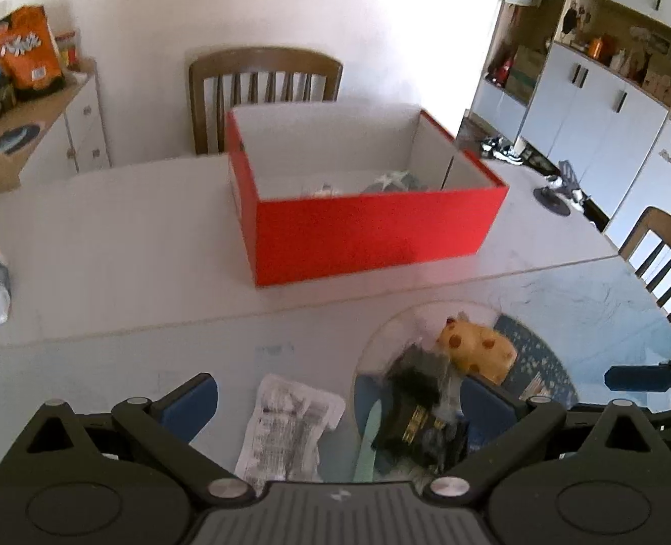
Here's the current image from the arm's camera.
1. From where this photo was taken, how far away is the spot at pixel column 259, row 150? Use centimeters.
48.1 centimetres
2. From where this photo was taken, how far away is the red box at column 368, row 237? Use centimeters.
37.1 centimetres
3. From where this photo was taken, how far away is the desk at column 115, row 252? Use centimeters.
38.3 centimetres
